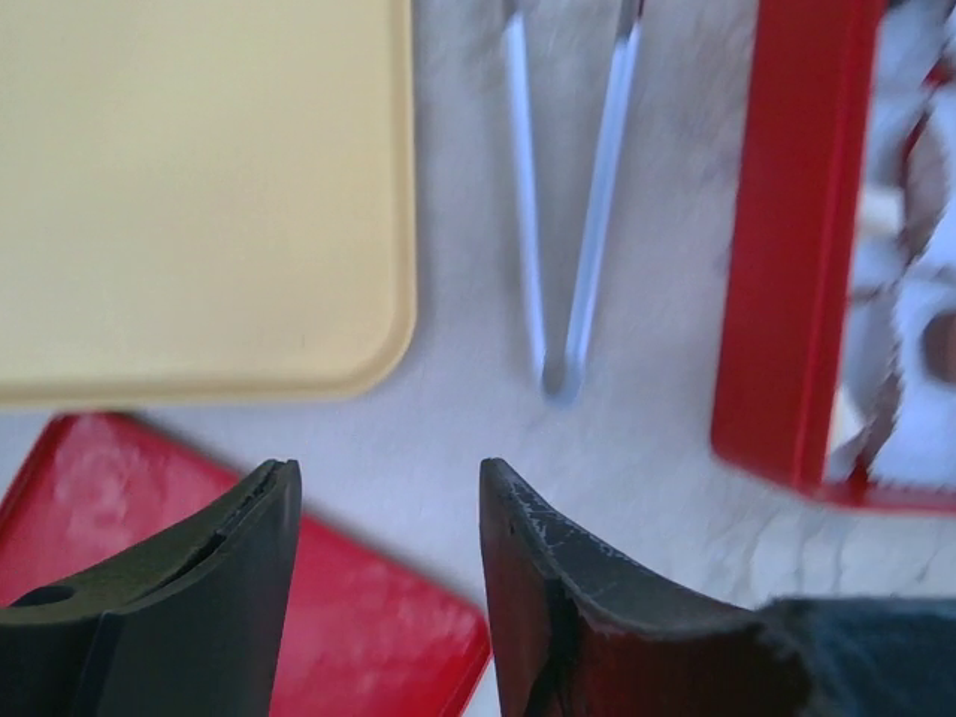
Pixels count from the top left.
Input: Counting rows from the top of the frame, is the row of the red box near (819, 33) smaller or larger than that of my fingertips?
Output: smaller
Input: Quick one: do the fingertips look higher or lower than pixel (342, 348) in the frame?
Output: lower
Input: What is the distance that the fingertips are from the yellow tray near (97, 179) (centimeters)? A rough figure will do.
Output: 17 centimeters
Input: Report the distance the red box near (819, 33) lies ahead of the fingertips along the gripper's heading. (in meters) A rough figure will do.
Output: 0.16 meters
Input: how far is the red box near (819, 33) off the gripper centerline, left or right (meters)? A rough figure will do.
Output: 0.15 meters to the right
